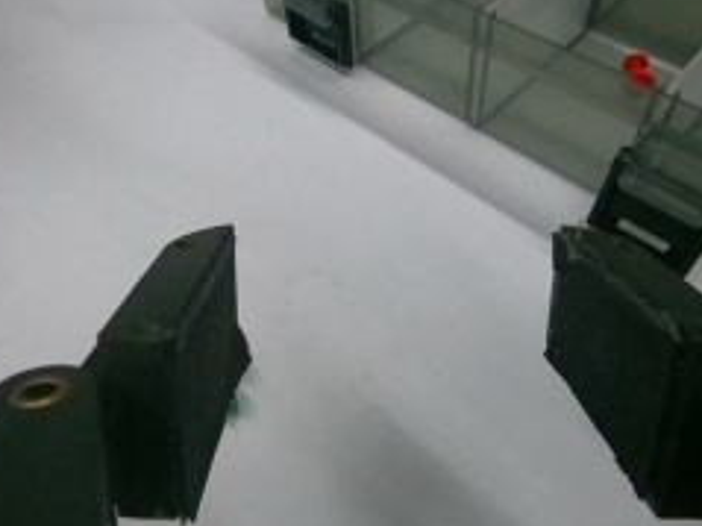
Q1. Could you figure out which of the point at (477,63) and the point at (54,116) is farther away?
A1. the point at (54,116)

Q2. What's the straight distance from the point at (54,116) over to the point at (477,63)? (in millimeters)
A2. 137 mm

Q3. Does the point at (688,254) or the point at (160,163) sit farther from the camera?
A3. the point at (160,163)

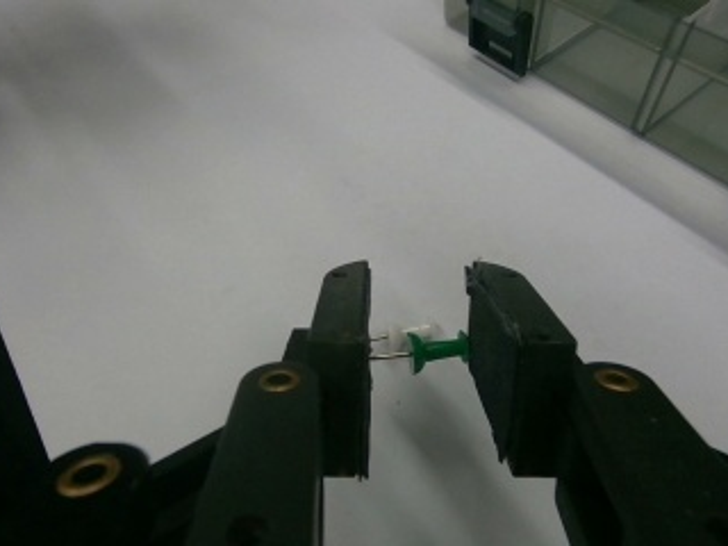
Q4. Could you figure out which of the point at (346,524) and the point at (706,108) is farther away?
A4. the point at (706,108)

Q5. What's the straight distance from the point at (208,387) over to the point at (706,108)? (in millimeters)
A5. 159 mm

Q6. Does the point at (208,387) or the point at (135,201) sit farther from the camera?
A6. the point at (135,201)

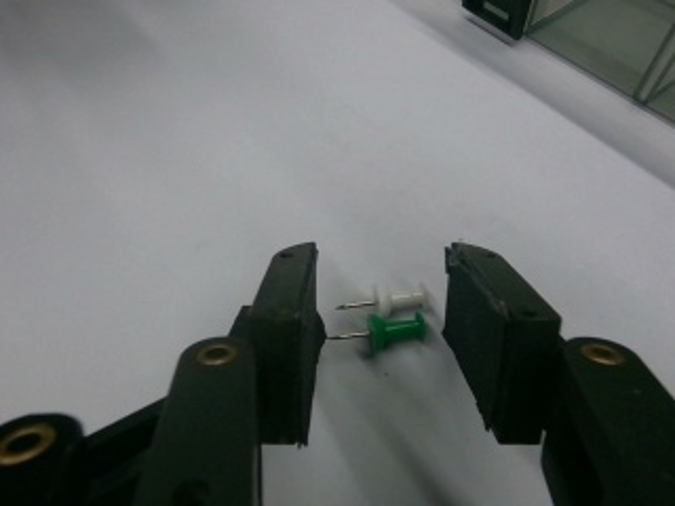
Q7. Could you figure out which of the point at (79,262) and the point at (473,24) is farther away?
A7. the point at (473,24)

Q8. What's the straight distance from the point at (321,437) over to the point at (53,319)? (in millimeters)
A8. 79 mm

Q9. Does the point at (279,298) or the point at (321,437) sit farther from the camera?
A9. the point at (321,437)

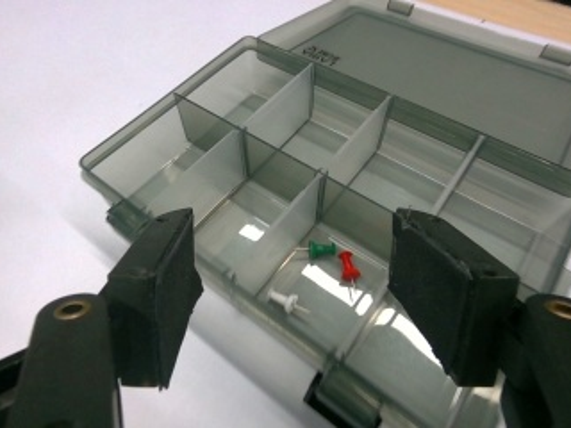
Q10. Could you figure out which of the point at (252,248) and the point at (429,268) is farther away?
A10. the point at (252,248)

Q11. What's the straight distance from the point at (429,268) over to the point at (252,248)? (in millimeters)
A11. 82 mm

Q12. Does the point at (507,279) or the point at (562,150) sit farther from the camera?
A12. the point at (562,150)

